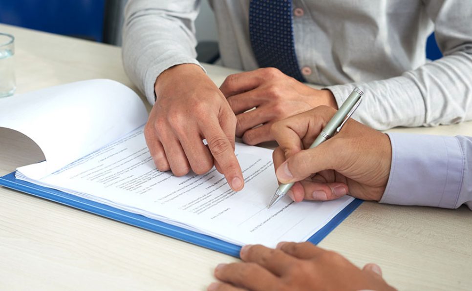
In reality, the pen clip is 0.4 cm wide.
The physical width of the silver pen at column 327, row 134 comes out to 1.0 cm.
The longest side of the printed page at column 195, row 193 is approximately 27.5 cm.
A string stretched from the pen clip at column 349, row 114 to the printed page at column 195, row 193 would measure 15.0 cm.
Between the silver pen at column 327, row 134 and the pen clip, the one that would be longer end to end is the silver pen.
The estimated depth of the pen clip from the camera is 69.4 cm.
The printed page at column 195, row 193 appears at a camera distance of 69.9 cm.
